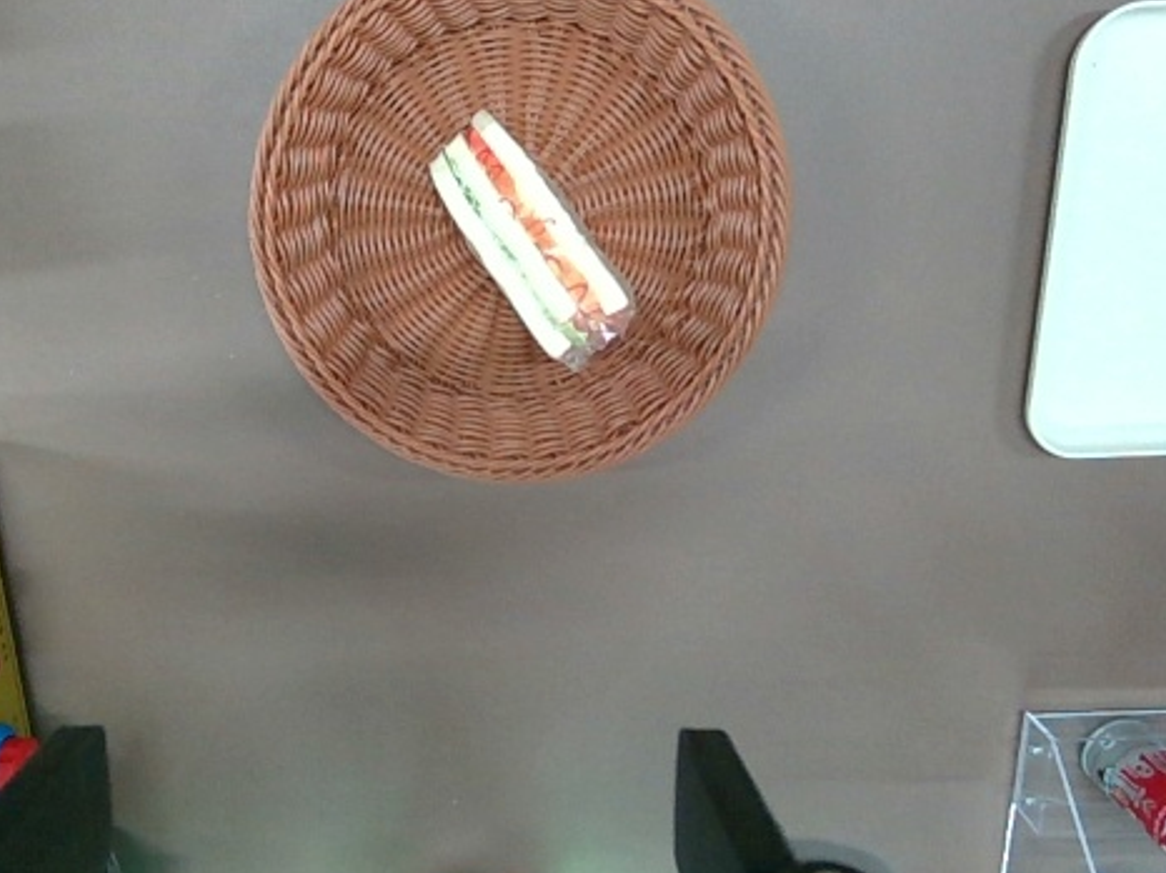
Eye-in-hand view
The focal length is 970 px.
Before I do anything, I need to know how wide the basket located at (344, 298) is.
0.294 m

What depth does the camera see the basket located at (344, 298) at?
0.581 m

